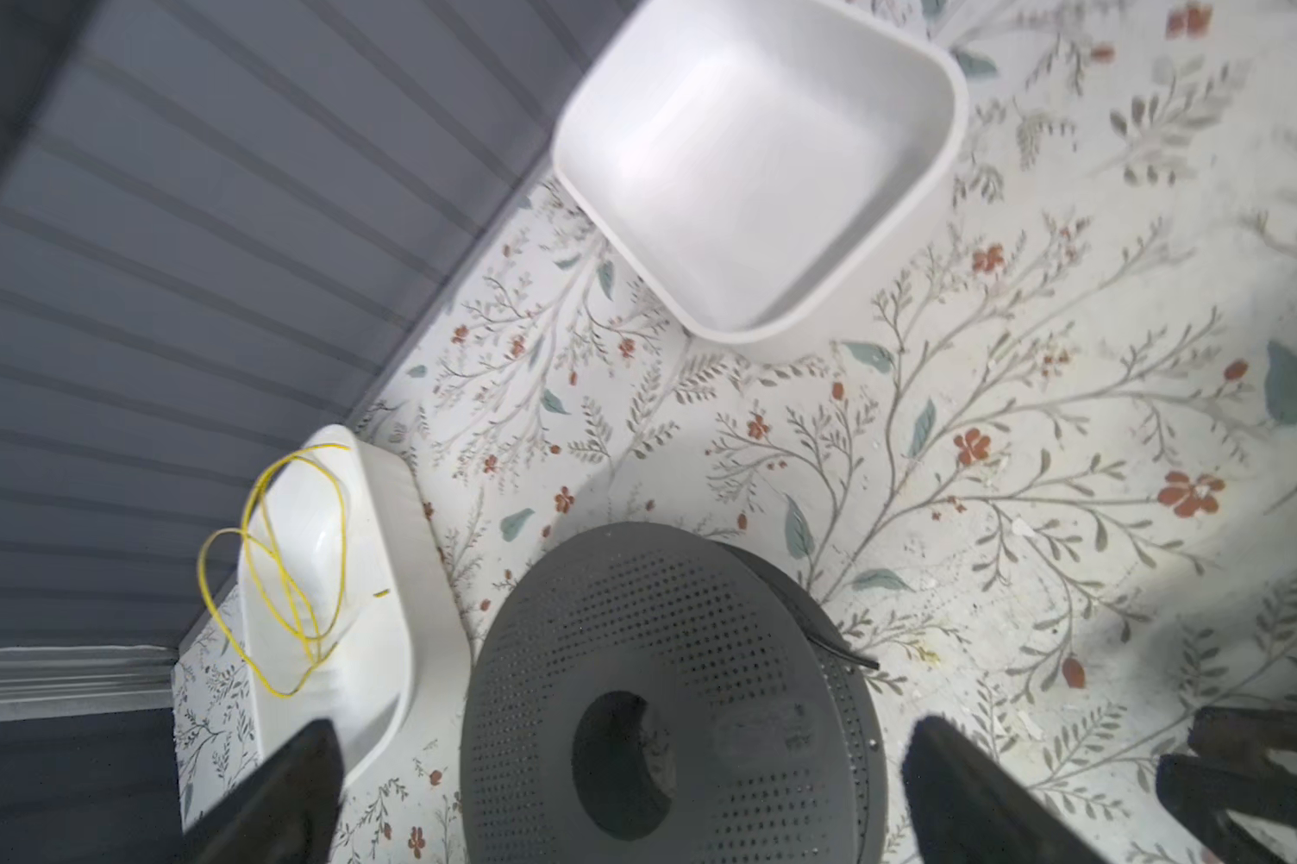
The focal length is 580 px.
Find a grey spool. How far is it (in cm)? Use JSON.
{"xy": [642, 618], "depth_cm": 27.2}
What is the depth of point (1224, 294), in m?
0.238
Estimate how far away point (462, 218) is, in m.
0.544
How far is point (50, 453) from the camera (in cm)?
48.2
